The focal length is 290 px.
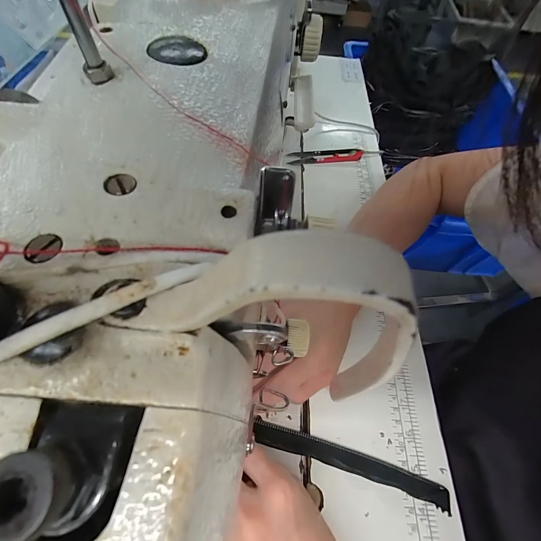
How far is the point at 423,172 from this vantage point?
1.038ft

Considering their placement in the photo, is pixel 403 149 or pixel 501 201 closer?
pixel 501 201

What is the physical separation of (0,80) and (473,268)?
2.735 feet

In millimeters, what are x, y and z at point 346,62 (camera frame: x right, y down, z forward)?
(144, -392, 555)

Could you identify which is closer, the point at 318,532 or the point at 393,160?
the point at 318,532

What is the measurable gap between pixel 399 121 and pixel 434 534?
2.426 ft

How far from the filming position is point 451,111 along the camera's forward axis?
0.662 meters

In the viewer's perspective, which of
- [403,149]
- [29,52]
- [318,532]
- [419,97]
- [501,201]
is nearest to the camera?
[318,532]

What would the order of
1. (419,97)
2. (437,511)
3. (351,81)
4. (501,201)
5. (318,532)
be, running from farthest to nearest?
(419,97) > (351,81) > (501,201) > (437,511) > (318,532)

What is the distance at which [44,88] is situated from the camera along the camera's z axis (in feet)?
1.596

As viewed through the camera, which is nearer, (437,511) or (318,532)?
(318,532)

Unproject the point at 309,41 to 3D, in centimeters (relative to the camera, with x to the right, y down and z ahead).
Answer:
(4.1, -23.9, 30.7)

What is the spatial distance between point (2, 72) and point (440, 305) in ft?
3.862

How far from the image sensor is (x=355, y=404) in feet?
0.834

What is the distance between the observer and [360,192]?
38.4cm

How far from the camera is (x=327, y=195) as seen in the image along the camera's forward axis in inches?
15.01

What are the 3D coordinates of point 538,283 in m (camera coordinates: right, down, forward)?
(0.237, 0.012, 0.260)

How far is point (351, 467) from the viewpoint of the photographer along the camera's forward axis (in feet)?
0.753

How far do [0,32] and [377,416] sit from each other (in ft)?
1.906

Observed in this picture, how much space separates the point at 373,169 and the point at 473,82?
448mm

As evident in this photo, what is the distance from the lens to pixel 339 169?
0.404 m

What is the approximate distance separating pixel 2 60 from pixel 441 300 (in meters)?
1.189

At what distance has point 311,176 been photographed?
1.297 feet
